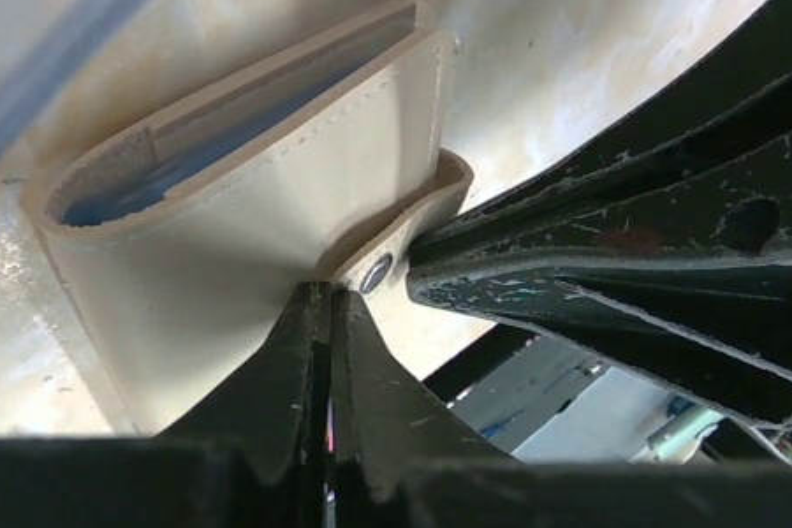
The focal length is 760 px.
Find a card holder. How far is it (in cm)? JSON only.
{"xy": [256, 212], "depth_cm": 12.3}
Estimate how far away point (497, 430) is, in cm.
36.4
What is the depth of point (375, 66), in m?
0.124
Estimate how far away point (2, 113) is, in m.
0.104
